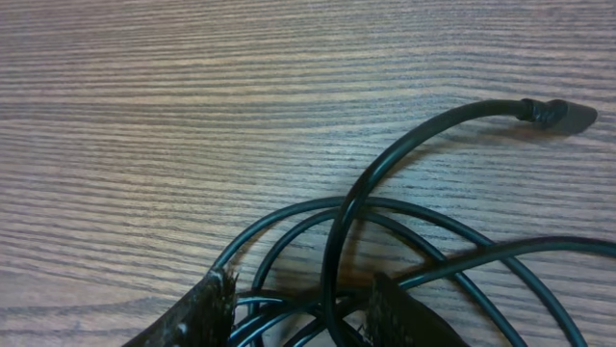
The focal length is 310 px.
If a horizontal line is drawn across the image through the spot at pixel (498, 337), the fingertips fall above it.
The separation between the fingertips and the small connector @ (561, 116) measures 12cm.
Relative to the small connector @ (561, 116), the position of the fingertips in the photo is lower.
